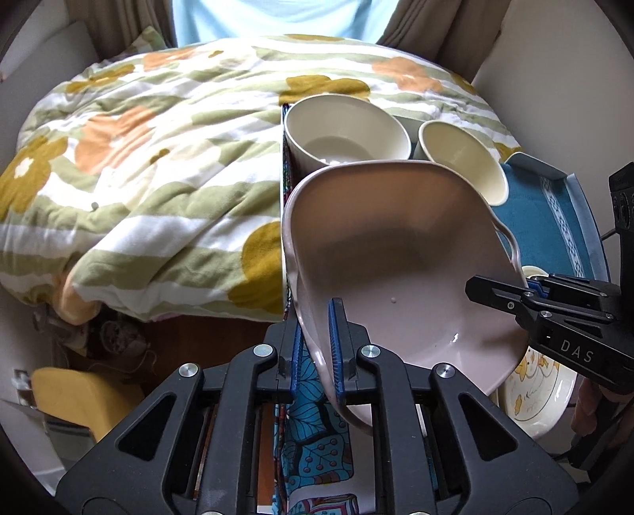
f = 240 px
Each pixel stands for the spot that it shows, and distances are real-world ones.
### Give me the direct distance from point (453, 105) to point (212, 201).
Approximately 33.6 inches.

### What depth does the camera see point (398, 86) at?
Approximately 26.0 inches.

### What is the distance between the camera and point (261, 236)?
Approximately 15.6 inches.

